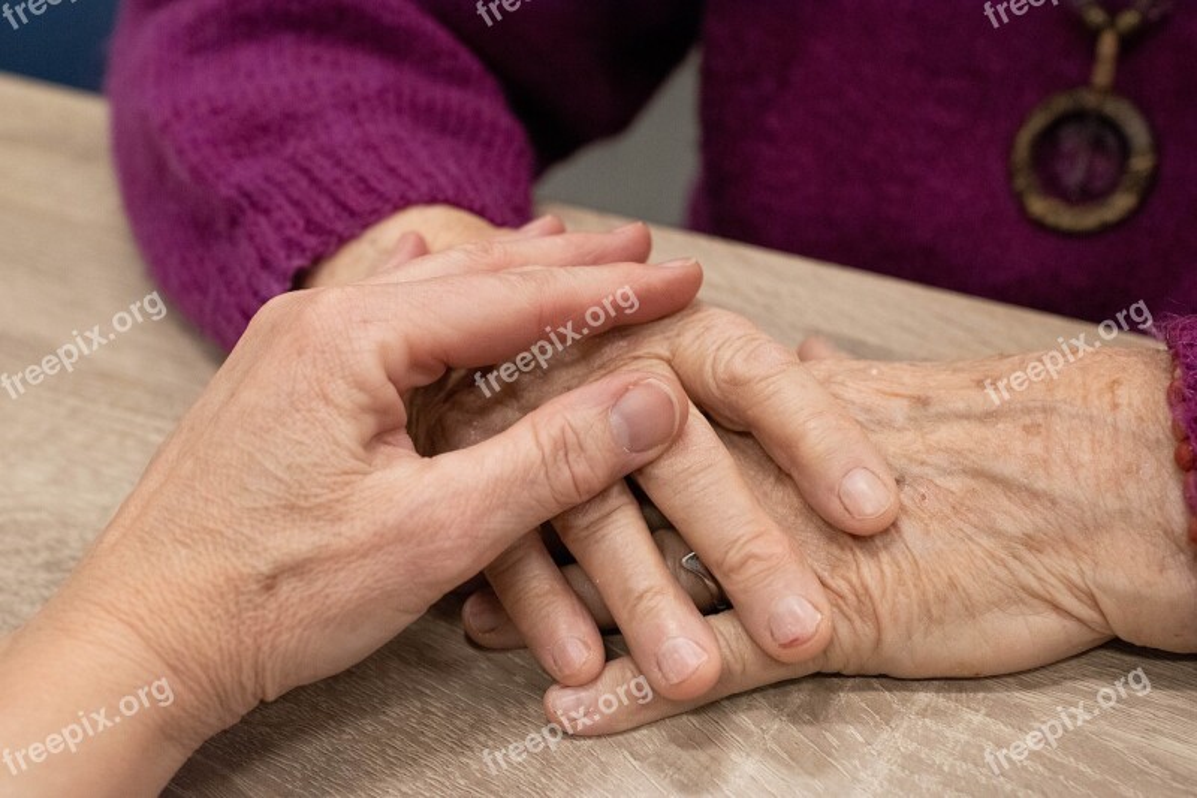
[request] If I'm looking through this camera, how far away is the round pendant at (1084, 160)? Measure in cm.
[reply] ~47.7 cm.
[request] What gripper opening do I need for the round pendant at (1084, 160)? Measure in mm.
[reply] ~45 mm.
